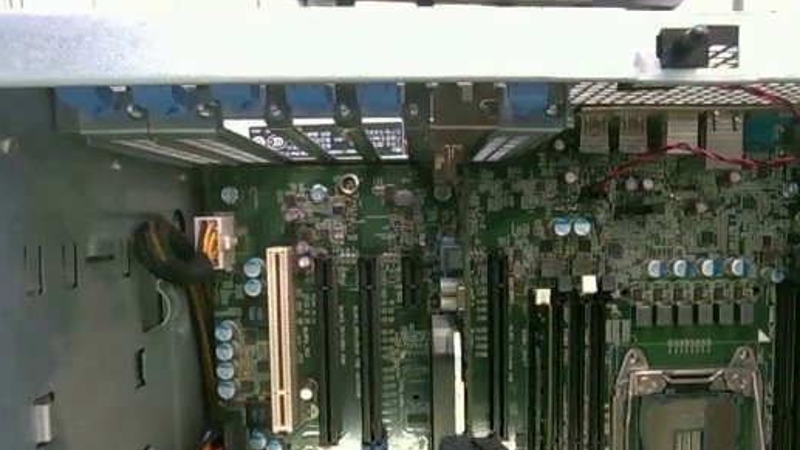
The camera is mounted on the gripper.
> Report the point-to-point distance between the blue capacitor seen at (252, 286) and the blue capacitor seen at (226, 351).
1.3 inches.
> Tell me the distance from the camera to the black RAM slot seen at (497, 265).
11.3 inches.
